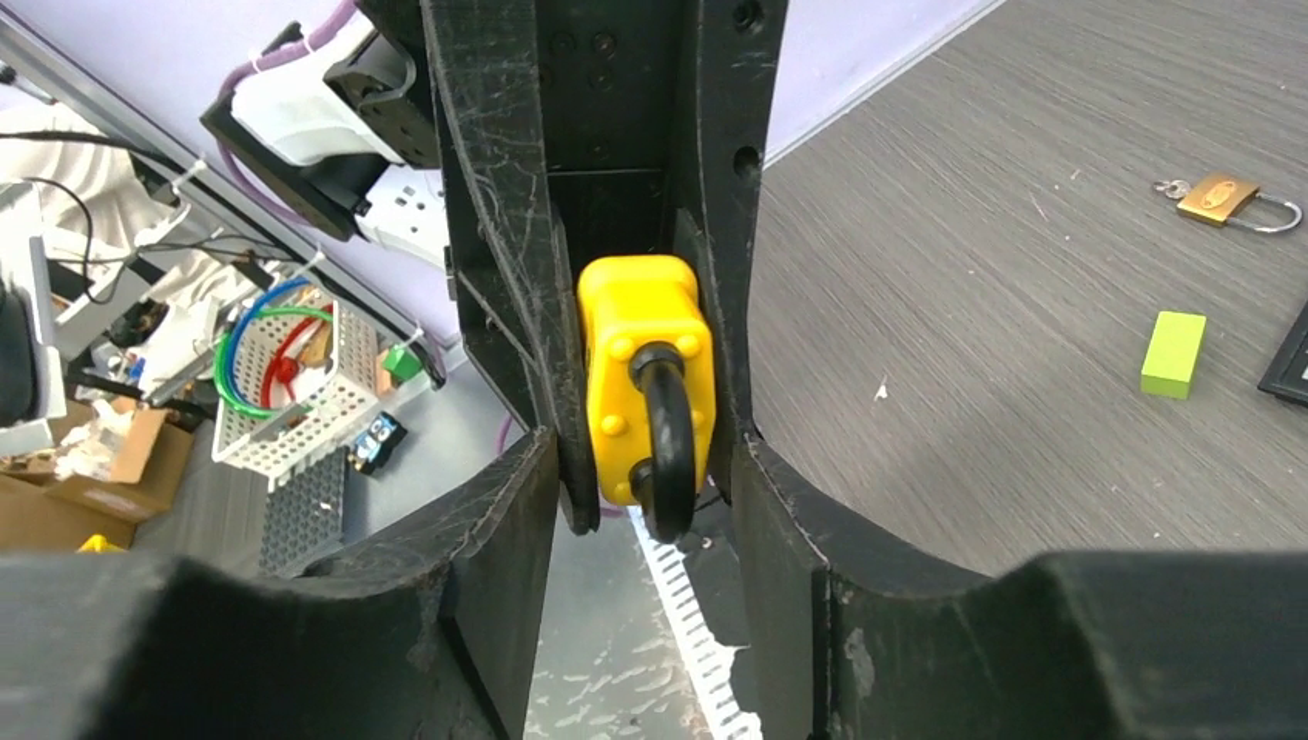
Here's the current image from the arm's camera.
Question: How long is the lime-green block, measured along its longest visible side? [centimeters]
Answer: approximately 5.6 centimeters

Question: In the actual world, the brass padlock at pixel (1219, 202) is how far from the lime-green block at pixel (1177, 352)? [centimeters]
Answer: approximately 13.6 centimeters

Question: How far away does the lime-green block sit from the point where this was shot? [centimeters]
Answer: approximately 41.5 centimeters

